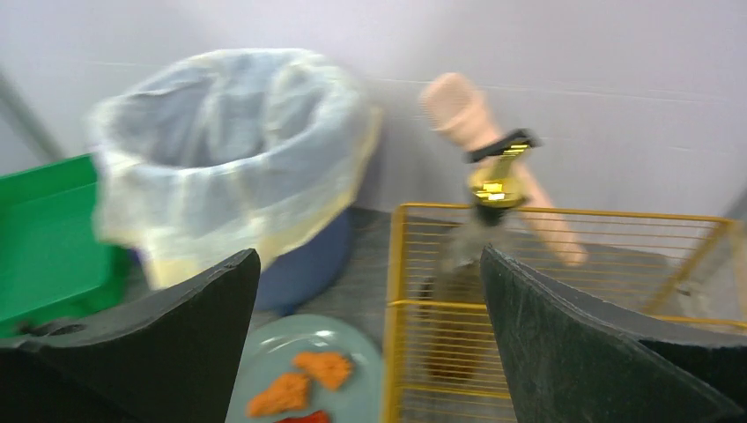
the plate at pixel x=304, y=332 forward separation from the gripper tips along the gripper's axis: 107 millimeters
the plate lateral displacement from the gripper axis: 84 millimeters to the left
